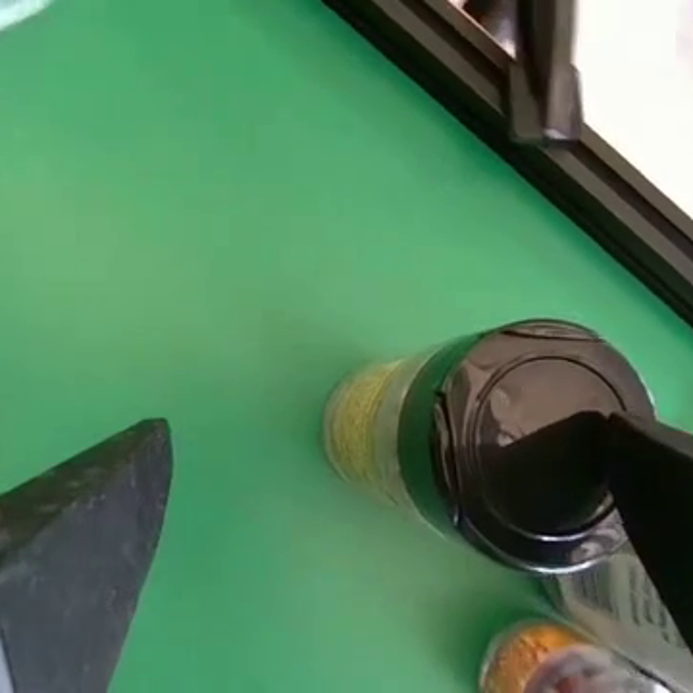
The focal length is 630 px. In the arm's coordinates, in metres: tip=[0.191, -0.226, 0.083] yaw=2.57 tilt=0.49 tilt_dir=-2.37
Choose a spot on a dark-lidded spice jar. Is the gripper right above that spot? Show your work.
Dark-lidded spice jar: at (439, 414)
Where the gripper would land: (333, 440)
Offset right in the image ≈ 0.010 m
Offset up in the image ≈ 0.006 m
Image right, in the arm's axes = (cos(yaw), sin(yaw)) = (cos(2.57), sin(2.57)) = (-0.841, 0.541)
Image up, in the arm's axes = (-sin(yaw), cos(yaw)) = (-0.541, -0.841)
Move = offset right × image right + offset up × image up = 0.010 × (-0.841, 0.541) + 0.006 × (-0.541, -0.841) = (-0.012, 0.000) m
Goal = tip + move = (0.191, -0.226) + (-0.012, 0.000) = (0.179, -0.226) m
Distance to move = √((-0.012)² + 0.000²) = 0.012 m
Lined up (within 0.02 m)? 0.012 < 0.02, so yes
